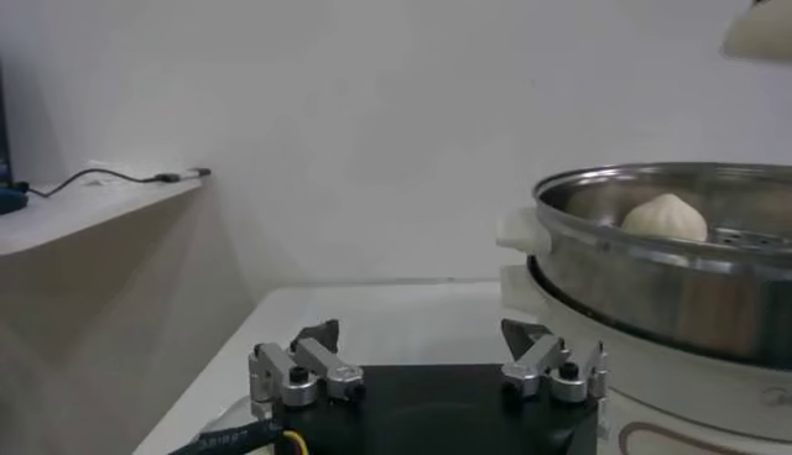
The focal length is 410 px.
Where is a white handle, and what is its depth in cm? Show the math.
Location: (524, 236)
Endpoints: (498, 230), (545, 230)
Apparent size = 545 - 498 = 47 px
Physical size ~ 4.0 cm
Depth = focal length * physical size / apparent size = 410 * 4.0 / 47 = 34.9 cm
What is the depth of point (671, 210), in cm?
39.9
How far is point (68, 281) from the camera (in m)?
0.788
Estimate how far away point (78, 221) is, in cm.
46.3
